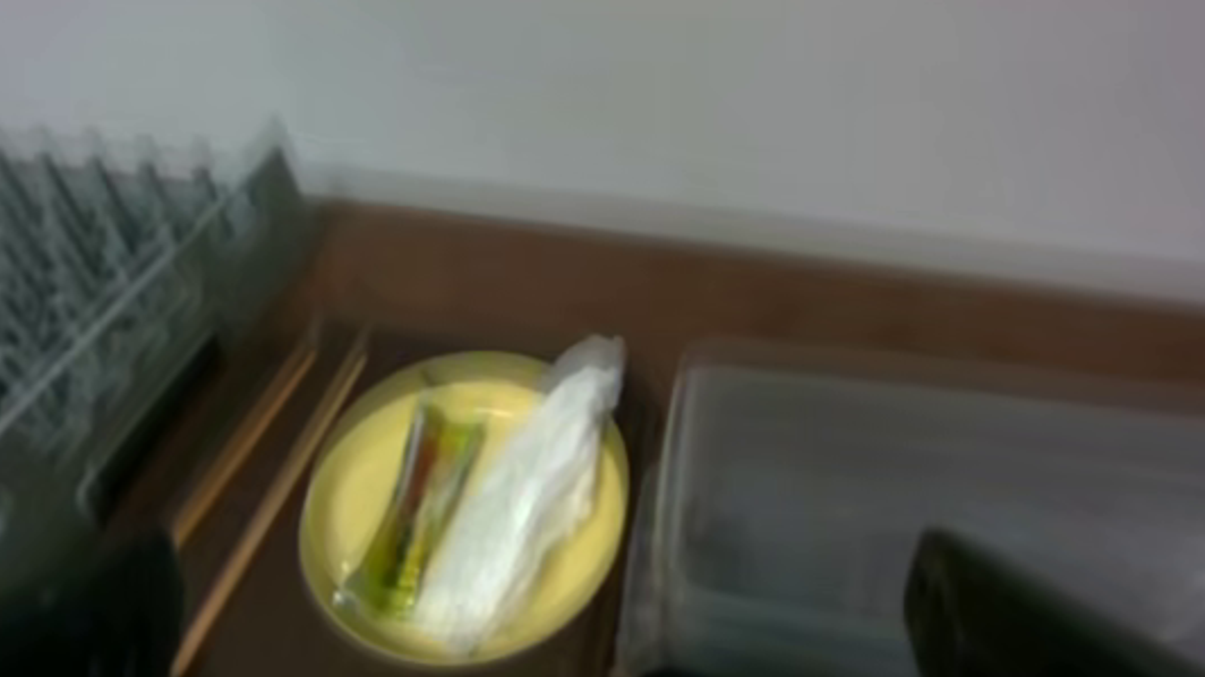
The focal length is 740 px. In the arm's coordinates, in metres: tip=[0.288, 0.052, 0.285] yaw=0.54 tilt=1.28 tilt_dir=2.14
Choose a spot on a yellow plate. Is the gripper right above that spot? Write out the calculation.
Yellow plate: at (483, 381)
Where the gripper would land: below the image
Gap right in the image ≈ -0.061 m
Gap up in the image ≈ 0.302 m
Image right, in the arm's axes = (cos(yaw), sin(yaw)) = (cos(0.54), sin(0.54)) = (0.858, 0.514)
Image up, in the arm's axes = (-sin(yaw), cos(yaw)) = (-0.514, 0.858)
Move = gap right × image right + gap up × image up = -0.061 × (0.858, 0.514) + 0.302 × (-0.514, 0.858) = (-0.208, 0.228) m
Goal = tip + move = (0.288, 0.052) + (-0.208, 0.228) = (0.080, 0.280) m
Length of the move = √((-0.208)² + 0.228²) = 0.309 m
Lined up (within 0.02 m)? 0.309 ≥ 0.02, so no
